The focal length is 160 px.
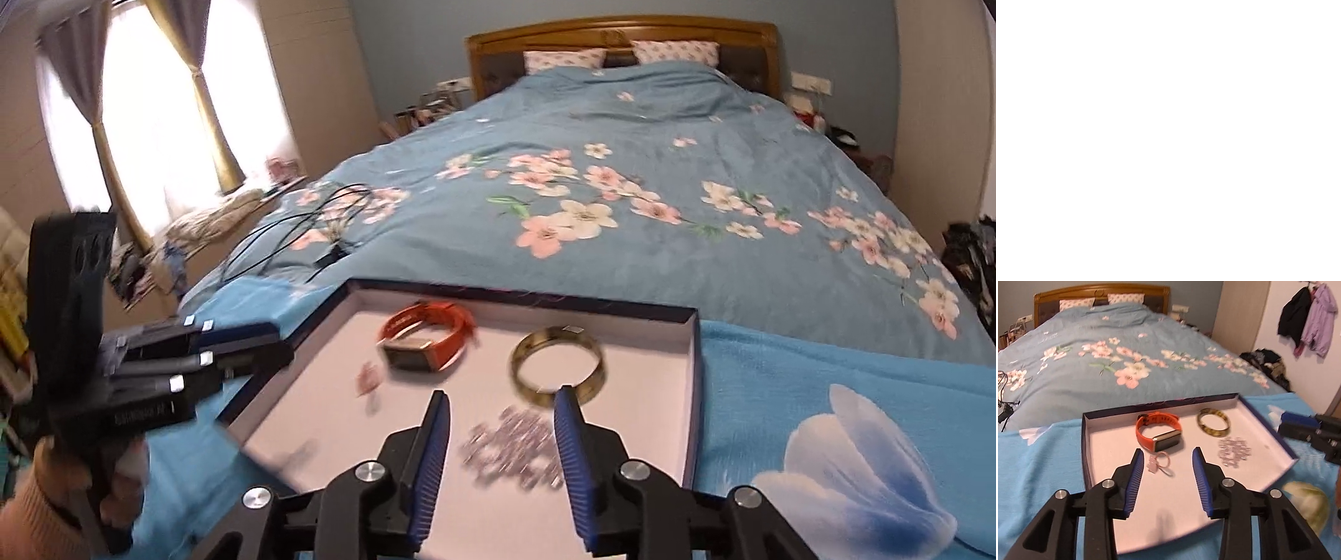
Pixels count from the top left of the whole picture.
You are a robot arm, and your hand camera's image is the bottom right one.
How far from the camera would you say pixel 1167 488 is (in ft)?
0.596

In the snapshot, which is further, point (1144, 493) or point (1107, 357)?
point (1107, 357)

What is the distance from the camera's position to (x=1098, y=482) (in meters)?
0.171

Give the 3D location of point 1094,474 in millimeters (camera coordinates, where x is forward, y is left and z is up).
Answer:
(177, 90, -67)

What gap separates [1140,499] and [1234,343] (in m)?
2.345

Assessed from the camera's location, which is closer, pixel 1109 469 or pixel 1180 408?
pixel 1109 469

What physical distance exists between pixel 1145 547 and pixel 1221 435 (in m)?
0.198

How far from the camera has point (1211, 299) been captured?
6.320 ft

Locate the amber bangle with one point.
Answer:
(1214, 423)

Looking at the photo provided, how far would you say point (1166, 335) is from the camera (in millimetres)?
1021

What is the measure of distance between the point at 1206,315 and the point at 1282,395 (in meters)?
2.305

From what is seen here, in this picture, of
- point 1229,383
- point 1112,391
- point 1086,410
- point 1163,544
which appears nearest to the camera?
point 1163,544

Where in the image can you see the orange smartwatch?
(1159, 433)

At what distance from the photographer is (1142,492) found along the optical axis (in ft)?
0.569

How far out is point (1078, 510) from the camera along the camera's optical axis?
6.4 cm

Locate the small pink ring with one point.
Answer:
[1159, 462]

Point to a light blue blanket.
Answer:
[1006,479]

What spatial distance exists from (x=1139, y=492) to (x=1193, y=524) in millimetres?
71

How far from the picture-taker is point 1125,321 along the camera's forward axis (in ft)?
4.060

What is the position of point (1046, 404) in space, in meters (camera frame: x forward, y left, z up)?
(0.319, 0.305, 0.034)

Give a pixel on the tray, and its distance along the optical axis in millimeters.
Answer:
(1245, 428), 284 millimeters

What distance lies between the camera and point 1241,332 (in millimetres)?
1808
